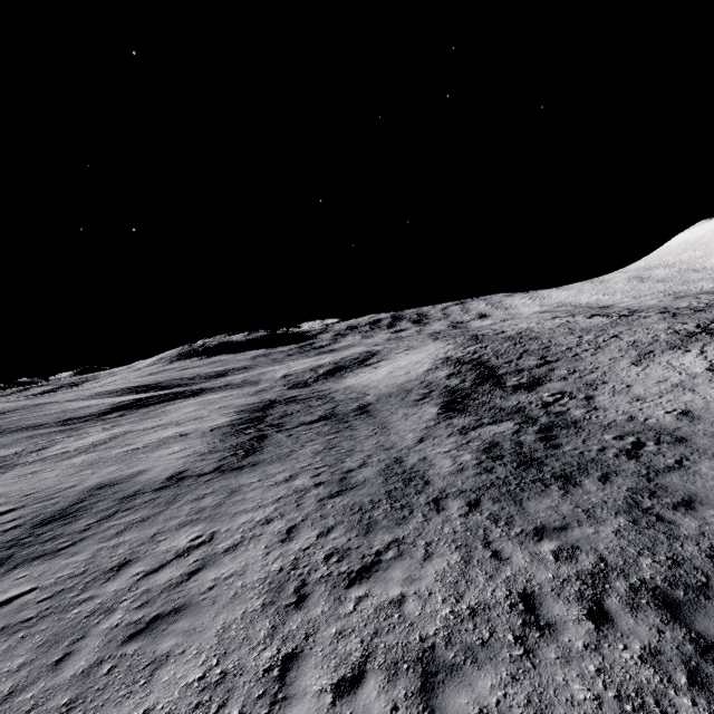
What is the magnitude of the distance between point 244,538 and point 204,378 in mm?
75574

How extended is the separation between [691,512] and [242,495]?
1241cm

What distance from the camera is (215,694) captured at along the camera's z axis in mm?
5188

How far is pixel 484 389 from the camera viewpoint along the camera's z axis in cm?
2456

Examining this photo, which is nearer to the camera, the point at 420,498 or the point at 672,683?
the point at 672,683

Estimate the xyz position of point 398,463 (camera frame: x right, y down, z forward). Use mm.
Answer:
(1596, 4064, 13617)

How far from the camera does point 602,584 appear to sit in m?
6.39

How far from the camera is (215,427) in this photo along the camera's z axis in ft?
74.5

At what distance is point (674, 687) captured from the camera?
454 centimetres

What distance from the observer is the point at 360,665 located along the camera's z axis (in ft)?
17.6

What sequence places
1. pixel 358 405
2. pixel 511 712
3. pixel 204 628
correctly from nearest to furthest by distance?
pixel 511 712, pixel 204 628, pixel 358 405

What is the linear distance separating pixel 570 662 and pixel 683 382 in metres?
21.8

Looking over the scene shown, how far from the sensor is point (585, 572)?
22.0 feet

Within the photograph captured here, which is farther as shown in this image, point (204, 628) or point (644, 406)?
point (644, 406)

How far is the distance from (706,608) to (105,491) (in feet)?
59.0

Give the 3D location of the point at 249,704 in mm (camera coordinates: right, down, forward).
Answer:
(-1500, 4841, 4973)

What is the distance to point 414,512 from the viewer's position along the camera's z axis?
9.74 metres

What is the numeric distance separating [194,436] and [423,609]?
725 inches

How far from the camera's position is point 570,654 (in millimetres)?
5137

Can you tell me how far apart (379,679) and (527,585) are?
10.5 ft

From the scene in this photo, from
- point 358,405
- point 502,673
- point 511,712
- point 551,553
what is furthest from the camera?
point 358,405

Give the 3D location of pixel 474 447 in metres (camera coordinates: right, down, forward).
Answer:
(4.78, 3.69, 14.49)

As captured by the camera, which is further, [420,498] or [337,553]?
[420,498]
